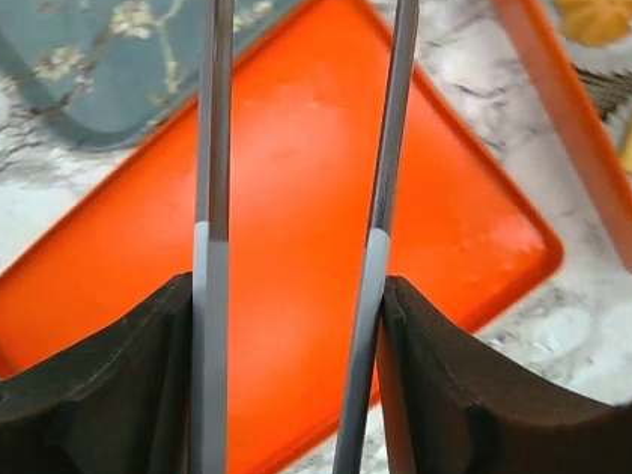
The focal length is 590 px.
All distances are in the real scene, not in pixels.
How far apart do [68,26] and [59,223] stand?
0.382 feet

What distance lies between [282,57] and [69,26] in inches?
4.99

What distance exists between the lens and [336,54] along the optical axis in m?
0.327

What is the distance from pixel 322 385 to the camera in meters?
0.365

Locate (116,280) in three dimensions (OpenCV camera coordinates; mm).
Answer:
(-124, 27, 368)

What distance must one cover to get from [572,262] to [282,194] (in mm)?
170

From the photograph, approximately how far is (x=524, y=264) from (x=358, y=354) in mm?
236

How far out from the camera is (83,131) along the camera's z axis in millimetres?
346

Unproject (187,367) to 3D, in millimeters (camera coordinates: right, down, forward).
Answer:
(-26, 27, 122)

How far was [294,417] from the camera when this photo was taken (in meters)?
0.371

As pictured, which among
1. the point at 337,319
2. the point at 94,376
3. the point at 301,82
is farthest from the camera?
the point at 337,319

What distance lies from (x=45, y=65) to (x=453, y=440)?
35.2 cm

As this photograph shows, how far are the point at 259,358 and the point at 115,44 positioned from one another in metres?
0.206

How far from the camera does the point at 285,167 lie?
1.123ft

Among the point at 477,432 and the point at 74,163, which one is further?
the point at 74,163

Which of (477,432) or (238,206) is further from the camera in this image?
(238,206)

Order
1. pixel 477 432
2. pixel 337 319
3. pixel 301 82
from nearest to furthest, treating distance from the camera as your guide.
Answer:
pixel 477 432, pixel 301 82, pixel 337 319

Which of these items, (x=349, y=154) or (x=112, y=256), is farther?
(x=112, y=256)

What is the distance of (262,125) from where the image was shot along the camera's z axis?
33.9 centimetres

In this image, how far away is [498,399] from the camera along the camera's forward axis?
7.2 cm

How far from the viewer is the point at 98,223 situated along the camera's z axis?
0.363 m

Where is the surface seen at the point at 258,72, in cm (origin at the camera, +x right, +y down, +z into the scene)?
(-3.3, -9.4, 33.4)

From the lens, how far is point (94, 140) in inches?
13.40
